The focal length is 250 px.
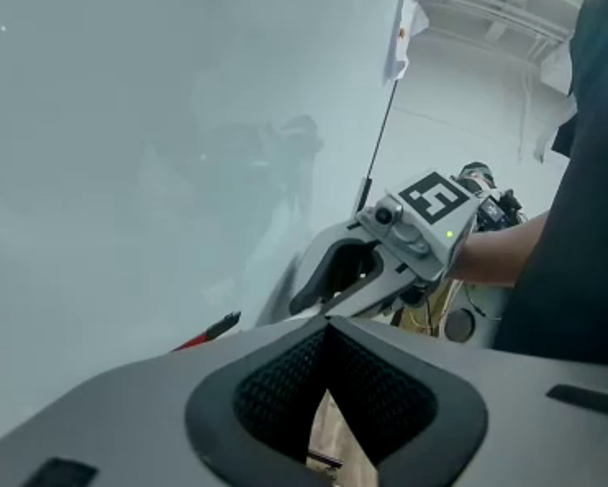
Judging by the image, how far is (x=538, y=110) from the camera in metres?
1.677

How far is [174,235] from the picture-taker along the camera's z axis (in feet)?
0.297

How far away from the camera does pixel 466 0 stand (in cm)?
125.3

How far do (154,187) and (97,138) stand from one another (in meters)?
0.026

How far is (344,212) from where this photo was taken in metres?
0.524

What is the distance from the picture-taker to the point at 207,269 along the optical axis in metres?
0.121

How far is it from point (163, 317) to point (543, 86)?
3.439 meters

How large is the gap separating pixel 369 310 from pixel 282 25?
0.198 meters

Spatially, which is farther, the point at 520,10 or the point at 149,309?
the point at 520,10

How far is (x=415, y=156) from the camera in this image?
205.3 centimetres

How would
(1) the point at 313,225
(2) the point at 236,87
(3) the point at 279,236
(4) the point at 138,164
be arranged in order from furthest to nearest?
(1) the point at 313,225
(3) the point at 279,236
(2) the point at 236,87
(4) the point at 138,164

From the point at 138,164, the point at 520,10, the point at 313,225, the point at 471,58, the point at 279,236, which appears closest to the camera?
the point at 138,164

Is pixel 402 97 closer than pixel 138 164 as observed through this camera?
No

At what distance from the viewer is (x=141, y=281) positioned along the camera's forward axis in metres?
0.083

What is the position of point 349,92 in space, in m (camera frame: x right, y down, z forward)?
(0.049, -0.165, 0.236)

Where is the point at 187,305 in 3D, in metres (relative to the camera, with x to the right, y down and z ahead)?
(-0.056, 0.031, 0.117)

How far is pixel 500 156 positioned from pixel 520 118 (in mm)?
509

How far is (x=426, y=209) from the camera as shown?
20.9 centimetres

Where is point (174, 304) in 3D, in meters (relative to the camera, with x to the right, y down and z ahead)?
(-0.057, 0.028, 0.106)

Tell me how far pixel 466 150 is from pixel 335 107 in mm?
2397

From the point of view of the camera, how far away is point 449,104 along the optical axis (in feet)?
6.277

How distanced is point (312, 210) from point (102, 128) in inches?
9.02

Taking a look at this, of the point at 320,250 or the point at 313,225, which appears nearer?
the point at 320,250
